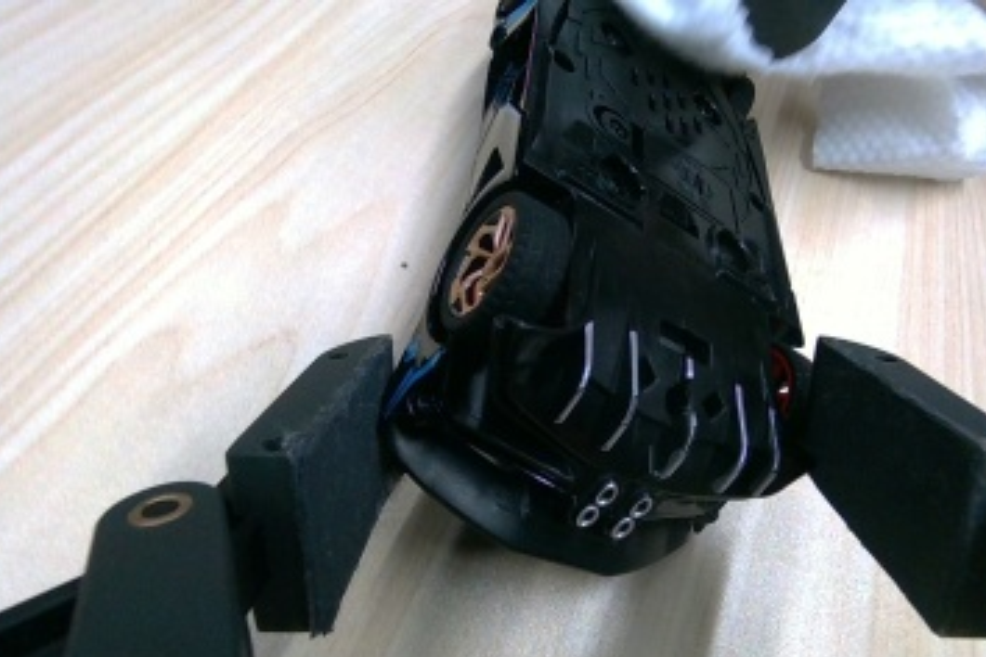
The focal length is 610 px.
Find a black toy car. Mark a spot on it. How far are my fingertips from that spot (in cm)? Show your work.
Where the fingertips would meet: at (600, 374), depth ≈ 11.4 cm
Black toy car: at (586, 410), depth ≈ 7.1 cm
Forward = object depth - fingertip depth = 7.1 - 11.4 = -4.3 cm
Right of the fingertips ≈ -0.5 cm
Down from the fingertips ≈ 0.2 cm
Straight-line distance = sqrt(forward^2 + right^2 + down^2) = sqrt((-4.3)^2 + (-0.5)^2 + 0.2^2) = 4.3 cm
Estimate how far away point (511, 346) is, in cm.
7.2
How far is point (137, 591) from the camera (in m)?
0.051
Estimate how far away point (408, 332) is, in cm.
13.3
